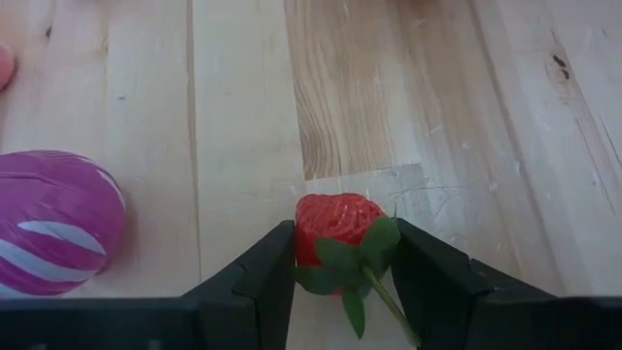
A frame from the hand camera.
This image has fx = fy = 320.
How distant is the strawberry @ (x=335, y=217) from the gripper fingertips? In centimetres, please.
Approx. 2.0 cm

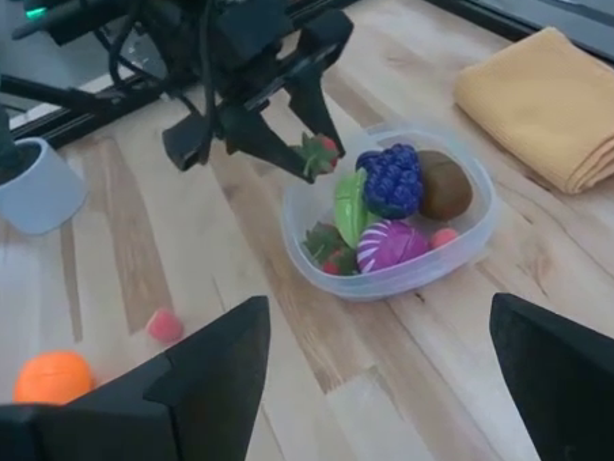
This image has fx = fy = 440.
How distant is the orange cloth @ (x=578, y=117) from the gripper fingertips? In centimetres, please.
Approx. 37.9 cm

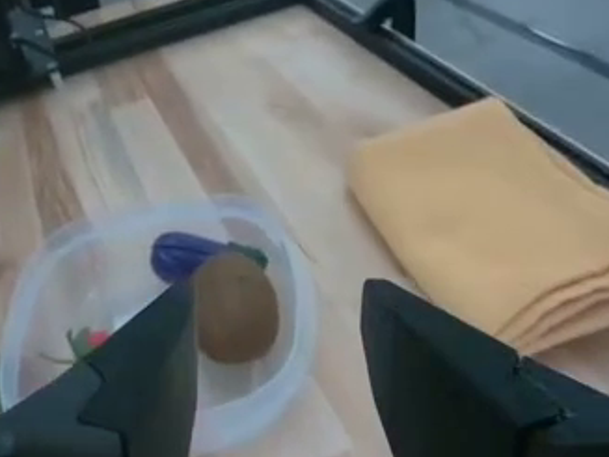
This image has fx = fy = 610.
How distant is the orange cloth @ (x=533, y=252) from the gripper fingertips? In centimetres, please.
Approx. 28.9 cm

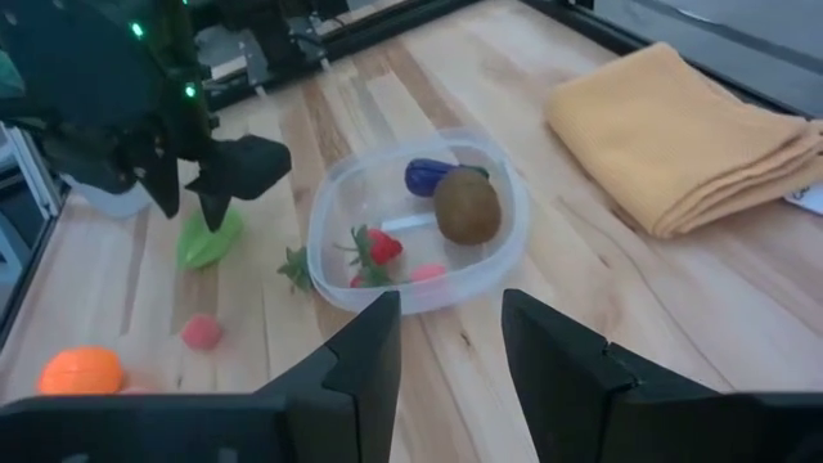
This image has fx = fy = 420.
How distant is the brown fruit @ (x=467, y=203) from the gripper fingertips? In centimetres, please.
Approx. 20.9 cm

